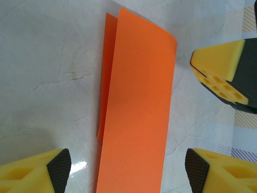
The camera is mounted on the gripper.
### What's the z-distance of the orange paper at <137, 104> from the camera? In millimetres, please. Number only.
143

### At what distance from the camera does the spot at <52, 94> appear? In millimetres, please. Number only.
93

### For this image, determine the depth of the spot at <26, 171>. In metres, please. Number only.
0.069

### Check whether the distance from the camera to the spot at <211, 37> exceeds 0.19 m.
yes

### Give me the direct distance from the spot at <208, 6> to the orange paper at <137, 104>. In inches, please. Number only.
9.7

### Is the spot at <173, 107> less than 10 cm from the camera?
no

